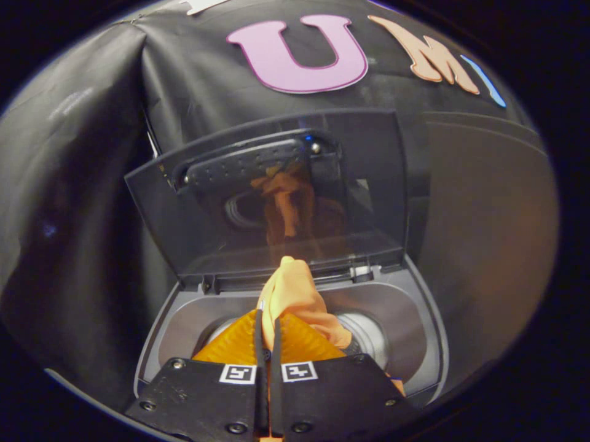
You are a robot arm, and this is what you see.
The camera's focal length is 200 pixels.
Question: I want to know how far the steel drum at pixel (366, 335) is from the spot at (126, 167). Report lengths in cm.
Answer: Straight line: 51.3cm.

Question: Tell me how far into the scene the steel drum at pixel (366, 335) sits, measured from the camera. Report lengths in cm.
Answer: Approximately 21.3cm.

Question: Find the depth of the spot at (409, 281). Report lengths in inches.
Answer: I'd estimate 8.9in.

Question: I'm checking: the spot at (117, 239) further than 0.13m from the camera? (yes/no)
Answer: yes

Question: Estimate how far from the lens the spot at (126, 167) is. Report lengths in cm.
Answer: Maybe 27.2cm.

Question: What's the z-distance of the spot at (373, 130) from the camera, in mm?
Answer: Roughly 181mm.

